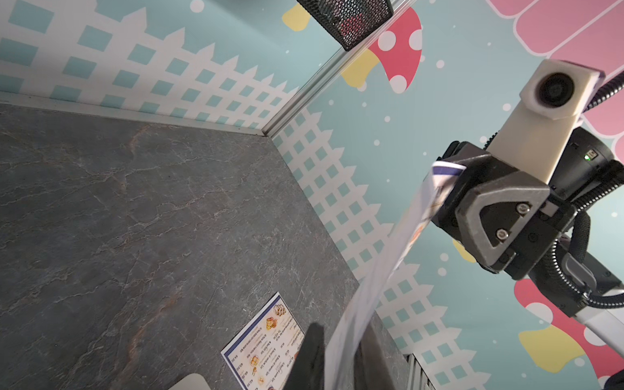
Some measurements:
Comparing how far the surface at (527, 262) and the surface at (409, 331) are from the camera, the farther is the surface at (409, 331).
The z-distance from the camera to the surface at (521, 167) is 18.9 centimeters.
Given the surface at (145, 72) and the surface at (432, 19), the farther one from the lens is the surface at (432, 19).
In the real scene, the surface at (521, 167) and the surface at (145, 72) are separated by 53.2 centimeters, point to point.
From the look of it, the surface at (238, 169) is 61.0 centimeters from the camera.
The distance between the lens and the surface at (535, 121) is 18.7 centimeters.
In the real scene, the surface at (432, 19) and the surface at (535, 121) are separated by 58.4 centimeters, point to point.
The distance of the surface at (527, 262) from the surface at (409, 331) is about 63.9 centimeters.
